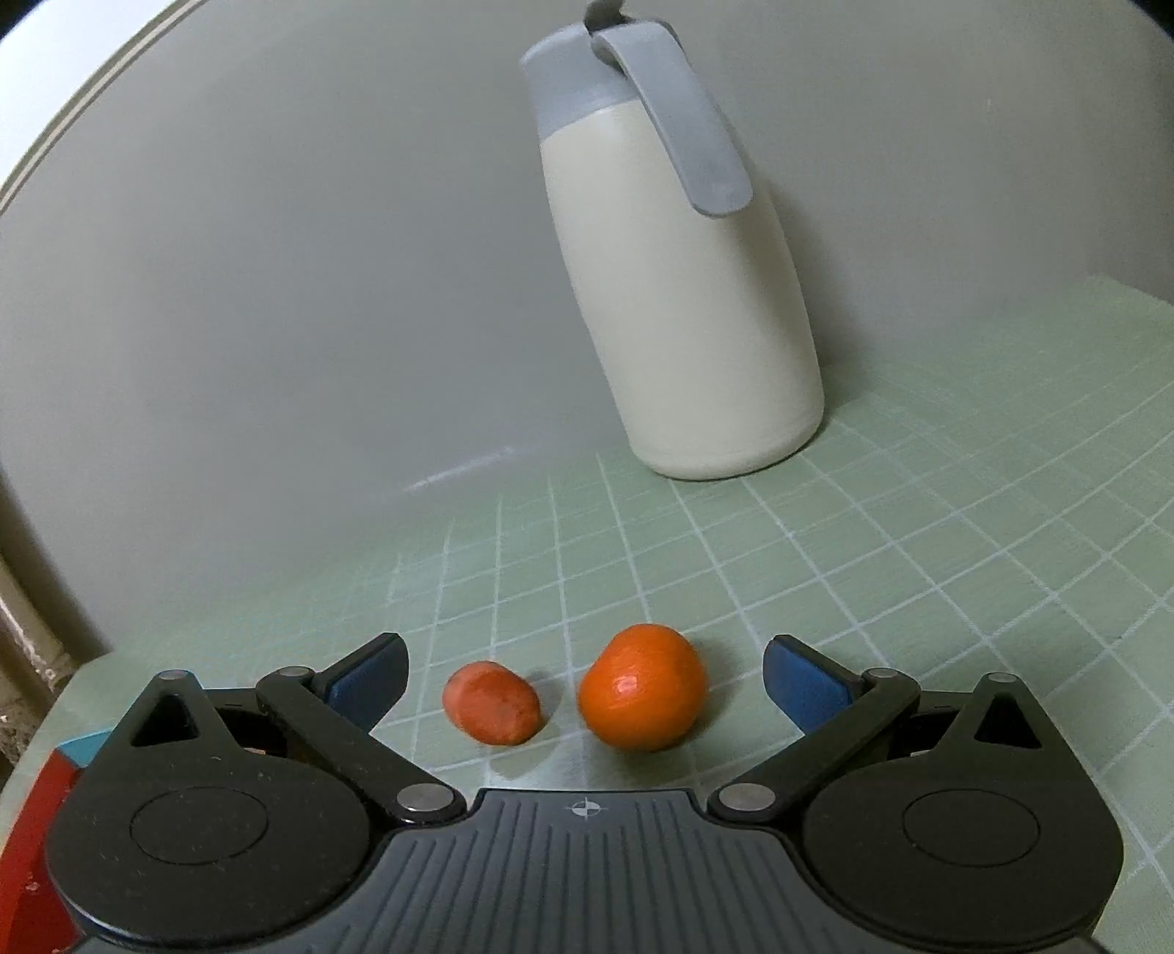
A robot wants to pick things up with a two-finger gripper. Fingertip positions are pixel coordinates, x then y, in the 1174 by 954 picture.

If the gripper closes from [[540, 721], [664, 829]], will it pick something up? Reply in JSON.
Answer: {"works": false, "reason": "slips"}

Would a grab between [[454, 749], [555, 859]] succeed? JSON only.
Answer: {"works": false, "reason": "misses"}

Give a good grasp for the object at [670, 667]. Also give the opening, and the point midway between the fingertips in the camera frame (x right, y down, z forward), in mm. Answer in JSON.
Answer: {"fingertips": [[558, 765], [730, 650]], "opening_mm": 71, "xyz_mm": [21, 68, 176]}

